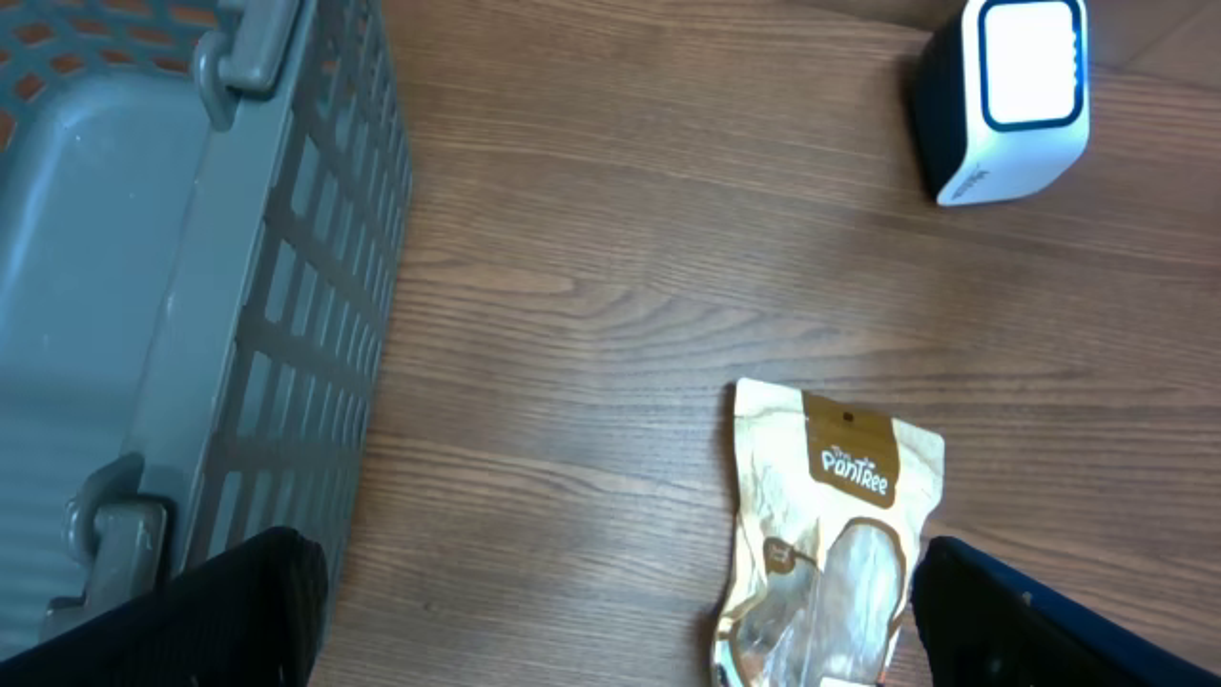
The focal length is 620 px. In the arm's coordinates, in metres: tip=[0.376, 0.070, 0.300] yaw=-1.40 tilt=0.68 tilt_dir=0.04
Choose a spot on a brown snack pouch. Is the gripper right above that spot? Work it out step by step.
Brown snack pouch: pixel (842, 468)
Spot straight below the gripper: (562, 502)
Gap right in the image ≈ 0.166 m
Gap up in the image ≈ 0.021 m
Image right, in the arm's axes = (cos(yaw), sin(yaw)) = (cos(-1.40), sin(-1.40)) = (0.170, -0.985)
Image up, in the arm's axes = (-sin(yaw), cos(yaw)) = (0.985, 0.170)
Move = gap right × image right + gap up × image up = 0.166 × (0.170, -0.985) + 0.021 × (0.985, 0.170) = (0.049, -0.160) m
New position = tip + move = (0.376, 0.070) + (0.049, -0.160) = (0.425, -0.090) m
Length of the move = √(0.049² + (-0.160)²) = 0.167 m
Lined up (within 0.02 m)? 0.167 ≥ 0.02, so no
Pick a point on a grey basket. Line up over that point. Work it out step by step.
Grey basket: pixel (269, 193)
Spot straight below the gripper: (562, 502)
Gap right in the image ≈ -0.085 m
Gap up in the image ≈ 0.086 m
Image right, in the arm's axes = (cos(yaw), sin(yaw)) = (cos(-1.40), sin(-1.40)) = (0.170, -0.985)
Image up, in the arm's axes = (-sin(yaw), cos(yaw)) = (0.985, 0.170)
Move = gap right × image right + gap up × image up = -0.085 × (0.170, -0.985) + 0.086 × (0.985, 0.170) = (0.070, 0.098) m
New position = tip + move = (0.376, 0.070) + (0.070, 0.098) = (0.446, 0.168) m
Length of the move = √(0.070² + 0.098²) = 0.120 m
Already lined up (within 0.02 m)? 0.120 ≥ 0.02, so no
